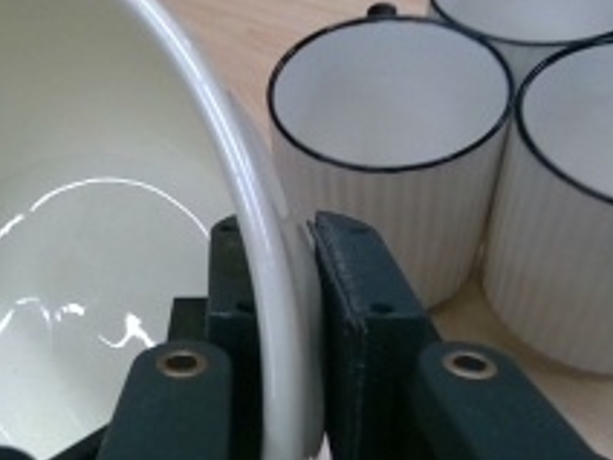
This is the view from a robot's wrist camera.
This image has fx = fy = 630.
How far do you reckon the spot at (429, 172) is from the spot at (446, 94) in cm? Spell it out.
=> seven centimetres
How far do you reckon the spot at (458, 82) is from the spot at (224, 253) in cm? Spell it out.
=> eighteen centimetres
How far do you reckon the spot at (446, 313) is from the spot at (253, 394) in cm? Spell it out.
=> twenty-one centimetres
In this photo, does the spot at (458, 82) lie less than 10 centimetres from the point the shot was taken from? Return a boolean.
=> false
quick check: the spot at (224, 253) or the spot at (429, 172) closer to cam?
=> the spot at (224, 253)
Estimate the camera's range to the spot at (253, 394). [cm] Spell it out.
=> eight centimetres
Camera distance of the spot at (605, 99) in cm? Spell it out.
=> twenty-four centimetres
